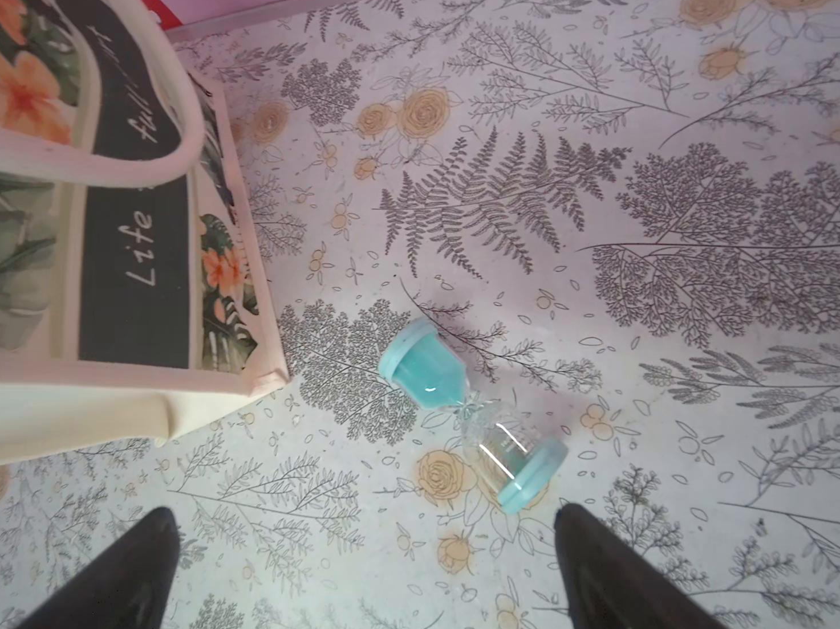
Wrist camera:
### How far laterally do the gripper fingers have to travel to be aligned with the canvas bag at (48, 311)? Tell me briefly.
From here, 0.132 metres to the left.

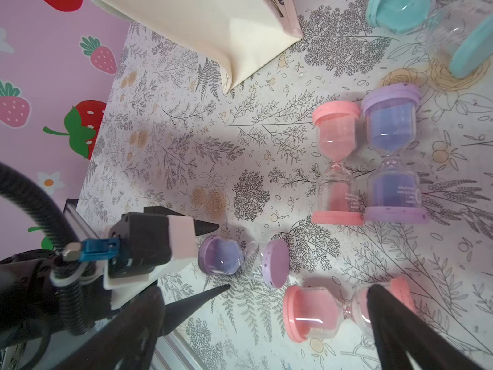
### How far laterally do the gripper fingers have to travel to be aligned with the pink hourglass at (336, 116)? Tell me briefly.
From here, 0.064 metres to the right.

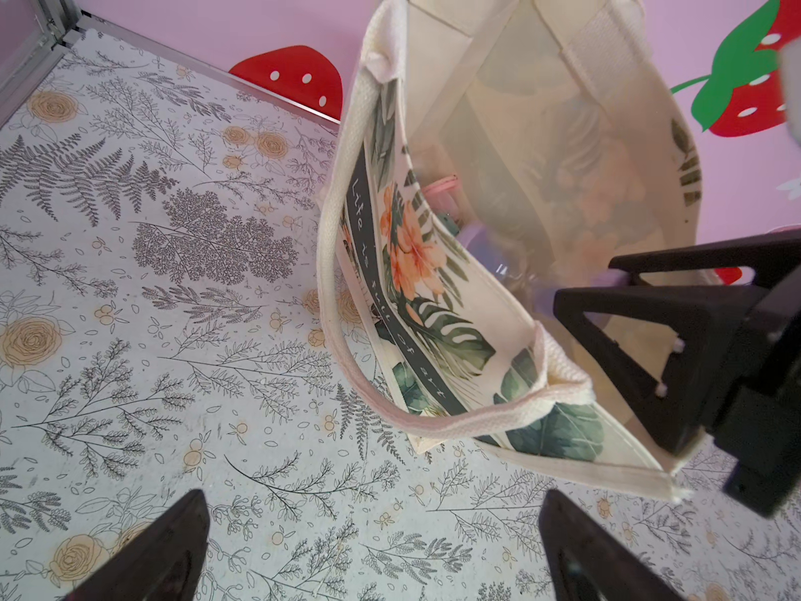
### How far laterally do the gripper fingers have to travel to be aligned with the bag at (538, 78)? Tell me briefly.
From here, 0.106 metres to the right.

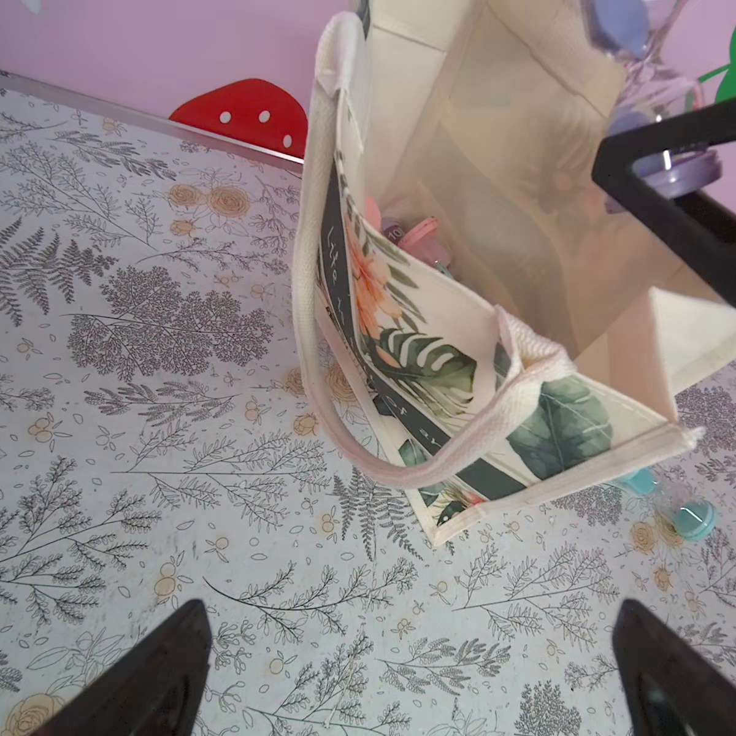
### How far laterally do the gripper fingers have to travel to be aligned with the bag at (458, 113)? Tell me briefly.
From here, 0.030 metres to the right.

